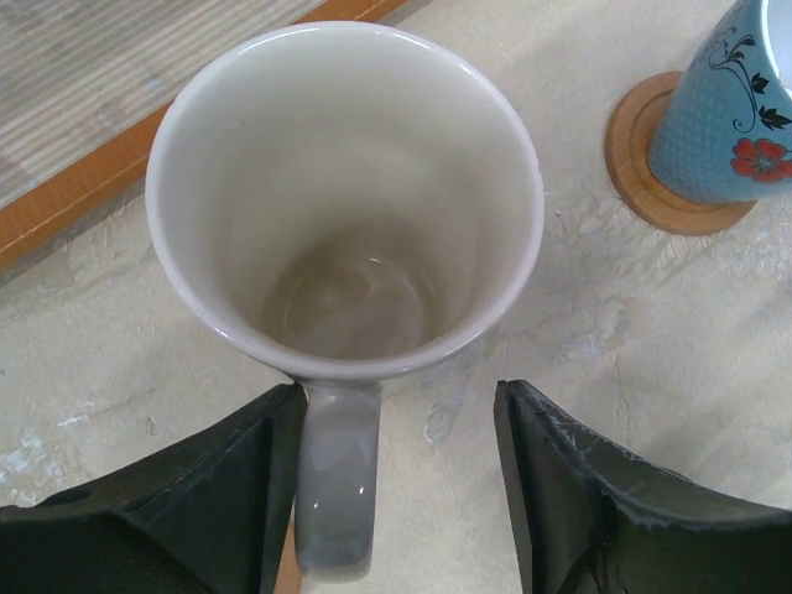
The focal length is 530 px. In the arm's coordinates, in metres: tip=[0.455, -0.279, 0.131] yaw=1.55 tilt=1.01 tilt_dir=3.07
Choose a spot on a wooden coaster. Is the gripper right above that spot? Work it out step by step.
Wooden coaster: at (654, 185)
Spot straight below the gripper: (395, 395)
Gap right in the image ~ 0.133 m
Gap up in the image ~ 0.108 m
Image right, in the arm's axes = (cos(yaw), sin(yaw)) = (cos(1.55), sin(1.55)) = (0.021, 1.000)
Image up, in the arm's axes = (-sin(yaw), cos(yaw)) = (-1.000, 0.021)
Move = gap right * image right + gap up * image up = 0.133 * (0.021, 1.000) + 0.108 * (-1.000, 0.021) = (-0.105, 0.135) m
Goal = tip + move = (0.455, -0.279) + (-0.105, 0.135) = (0.350, -0.144) m
Distance to move = sqrt((-0.105)**2 + 0.135**2) = 0.171 m
Lined up (within 0.02 m)? 0.171 >= 0.02, so no
